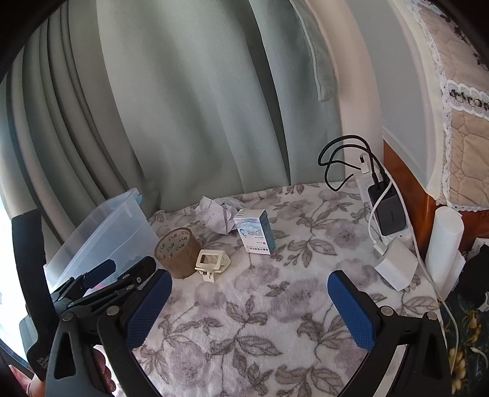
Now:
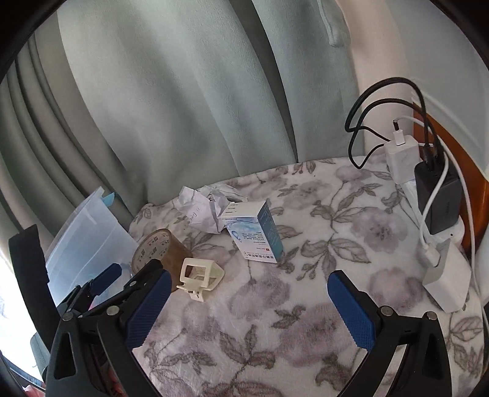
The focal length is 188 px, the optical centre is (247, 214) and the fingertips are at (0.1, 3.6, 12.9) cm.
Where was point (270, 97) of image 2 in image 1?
[273, 135]
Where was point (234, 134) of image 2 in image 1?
[244, 160]
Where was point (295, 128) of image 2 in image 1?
[290, 159]
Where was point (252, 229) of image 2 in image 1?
[255, 228]
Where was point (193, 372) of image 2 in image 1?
[203, 333]
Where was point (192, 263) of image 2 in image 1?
[207, 252]
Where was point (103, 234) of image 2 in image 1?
[134, 227]
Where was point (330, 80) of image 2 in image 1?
[319, 123]
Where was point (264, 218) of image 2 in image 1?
[263, 220]
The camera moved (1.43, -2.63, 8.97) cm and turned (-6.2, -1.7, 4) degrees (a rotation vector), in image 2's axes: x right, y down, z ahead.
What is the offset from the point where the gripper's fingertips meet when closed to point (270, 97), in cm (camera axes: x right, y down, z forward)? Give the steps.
Match in image 1: (273, 135)
Lens distortion: too large to triangulate
Estimated depth ≈ 22.3 cm
Right of the camera ≈ 3.1 cm
Down from the camera ≈ -16.3 cm
From the fingertips = (right, down, depth) - fingertips = (3.1, -16.3, 22.3) - (0.1, 3.6, 12.9) = (3.0, -19.9, 9.4) cm
Between the fingers? no
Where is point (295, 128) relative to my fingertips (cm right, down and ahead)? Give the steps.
Match in image 1: (290, 159)
Lens distortion: too large to triangulate
Estimated depth ≈ 26.2 cm
Right of the camera ≈ 7.5 cm
Down from the camera ≈ -13.4 cm
From the fingertips = (right, down, depth) - fingertips = (7.5, -13.4, 26.2) - (0.1, 3.6, 12.9) = (7.4, -17.0, 13.3) cm
Between the fingers? no
